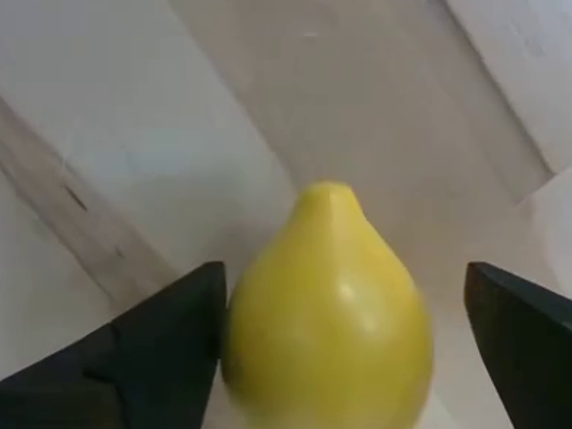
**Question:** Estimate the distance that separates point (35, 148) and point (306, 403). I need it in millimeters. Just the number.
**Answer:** 85

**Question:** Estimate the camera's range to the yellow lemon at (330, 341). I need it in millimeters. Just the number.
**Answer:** 84

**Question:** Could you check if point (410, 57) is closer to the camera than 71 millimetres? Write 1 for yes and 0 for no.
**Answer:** 0

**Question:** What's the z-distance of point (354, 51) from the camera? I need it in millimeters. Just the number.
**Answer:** 112

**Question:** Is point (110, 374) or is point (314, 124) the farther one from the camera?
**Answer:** point (314, 124)

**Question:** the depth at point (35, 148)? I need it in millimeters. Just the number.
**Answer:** 114

